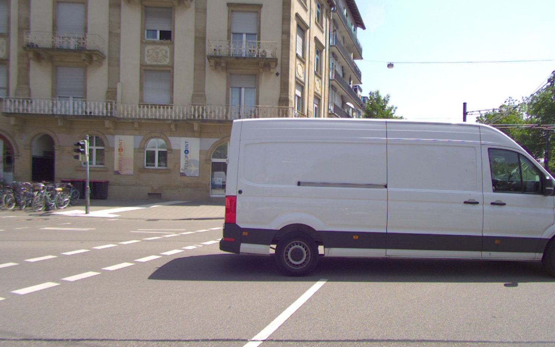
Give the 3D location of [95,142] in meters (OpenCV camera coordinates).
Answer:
(-12.82, -2.05, 26.19)

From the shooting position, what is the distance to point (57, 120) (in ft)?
68.6

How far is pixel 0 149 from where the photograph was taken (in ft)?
72.0

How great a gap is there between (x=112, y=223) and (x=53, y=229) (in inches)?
86.9

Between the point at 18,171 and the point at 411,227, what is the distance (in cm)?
2318

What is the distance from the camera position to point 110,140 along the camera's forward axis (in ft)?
70.9

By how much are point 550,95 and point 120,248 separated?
7760 cm

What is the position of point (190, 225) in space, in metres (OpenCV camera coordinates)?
(-3.10, 1.78, 13.10)

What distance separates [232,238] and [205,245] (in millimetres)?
2854

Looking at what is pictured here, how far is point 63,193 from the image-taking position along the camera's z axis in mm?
17165

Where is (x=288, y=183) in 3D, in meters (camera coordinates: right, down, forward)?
(0.19, 0.16, 5.93)

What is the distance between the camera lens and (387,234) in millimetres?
5827

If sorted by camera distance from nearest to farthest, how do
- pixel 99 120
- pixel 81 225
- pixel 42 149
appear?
1. pixel 81 225
2. pixel 99 120
3. pixel 42 149

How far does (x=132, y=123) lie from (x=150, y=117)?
1.20 meters

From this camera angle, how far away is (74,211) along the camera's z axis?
1659 cm

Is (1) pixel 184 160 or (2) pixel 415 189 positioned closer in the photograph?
(2) pixel 415 189

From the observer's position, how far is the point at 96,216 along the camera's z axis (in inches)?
606

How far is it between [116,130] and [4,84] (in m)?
6.92

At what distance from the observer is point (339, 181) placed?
19.5 ft

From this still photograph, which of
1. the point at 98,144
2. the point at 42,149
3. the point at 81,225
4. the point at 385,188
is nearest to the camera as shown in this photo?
the point at 385,188

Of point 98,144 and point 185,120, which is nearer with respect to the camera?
point 185,120

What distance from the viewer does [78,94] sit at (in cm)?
2190

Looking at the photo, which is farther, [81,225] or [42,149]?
[42,149]
